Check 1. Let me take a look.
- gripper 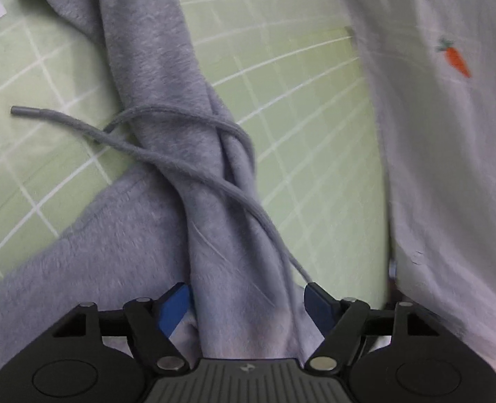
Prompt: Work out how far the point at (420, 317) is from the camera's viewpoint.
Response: ~7.0 cm.

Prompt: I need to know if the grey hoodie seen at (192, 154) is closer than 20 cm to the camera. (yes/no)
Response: Yes.

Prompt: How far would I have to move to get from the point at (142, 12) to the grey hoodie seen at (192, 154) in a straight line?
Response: ~9.6 cm.

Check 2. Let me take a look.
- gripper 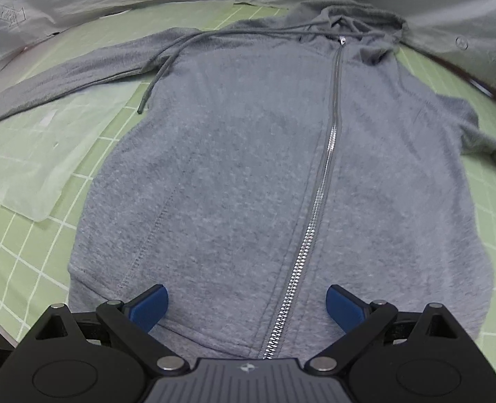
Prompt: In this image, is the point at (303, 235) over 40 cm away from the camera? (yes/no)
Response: No.

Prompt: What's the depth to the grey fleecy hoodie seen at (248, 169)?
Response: ~18.7 cm.

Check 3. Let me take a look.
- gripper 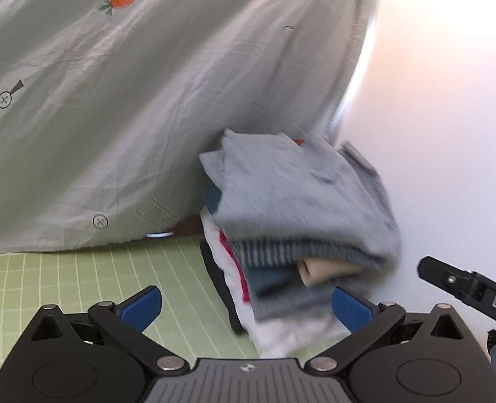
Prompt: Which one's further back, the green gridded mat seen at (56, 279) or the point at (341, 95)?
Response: The point at (341, 95).

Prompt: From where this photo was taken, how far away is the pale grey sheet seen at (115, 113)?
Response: ~33.6 cm.

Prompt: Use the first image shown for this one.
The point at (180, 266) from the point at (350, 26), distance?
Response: ~42.1 cm.

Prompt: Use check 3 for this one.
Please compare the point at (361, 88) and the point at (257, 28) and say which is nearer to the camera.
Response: The point at (257, 28).

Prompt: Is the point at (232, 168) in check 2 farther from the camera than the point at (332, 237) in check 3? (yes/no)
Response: No.

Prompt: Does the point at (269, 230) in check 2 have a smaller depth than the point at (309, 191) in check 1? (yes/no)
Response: Yes.

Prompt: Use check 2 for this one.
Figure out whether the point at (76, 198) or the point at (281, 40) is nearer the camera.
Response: The point at (76, 198).

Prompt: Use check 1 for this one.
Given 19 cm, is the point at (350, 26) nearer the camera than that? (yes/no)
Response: No.

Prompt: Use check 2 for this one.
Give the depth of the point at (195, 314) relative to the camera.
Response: ~13.1 cm.

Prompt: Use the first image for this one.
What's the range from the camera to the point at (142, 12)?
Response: ~11.0 cm.

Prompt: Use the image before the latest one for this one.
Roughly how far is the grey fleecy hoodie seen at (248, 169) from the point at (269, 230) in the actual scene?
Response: ~5.1 cm.

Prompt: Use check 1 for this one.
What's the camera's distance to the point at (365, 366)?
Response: ~5.1 cm.

